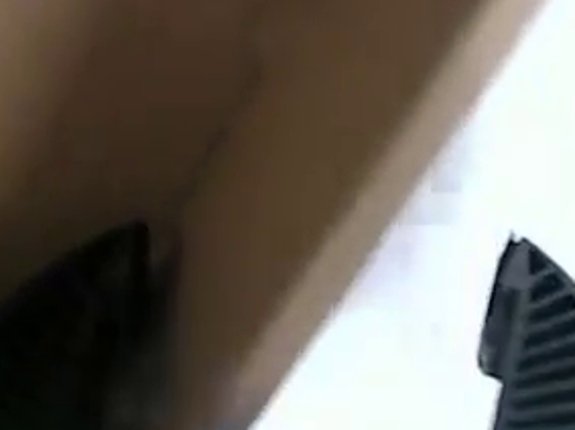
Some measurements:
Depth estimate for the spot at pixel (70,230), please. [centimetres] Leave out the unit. 14.5
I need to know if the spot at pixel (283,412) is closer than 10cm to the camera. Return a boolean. false
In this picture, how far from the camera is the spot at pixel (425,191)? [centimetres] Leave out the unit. 15.2
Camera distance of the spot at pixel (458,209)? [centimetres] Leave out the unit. 15.4
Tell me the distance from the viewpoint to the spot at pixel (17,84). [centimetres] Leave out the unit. 13.5
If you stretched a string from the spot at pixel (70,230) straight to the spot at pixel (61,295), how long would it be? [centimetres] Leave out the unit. 3.5
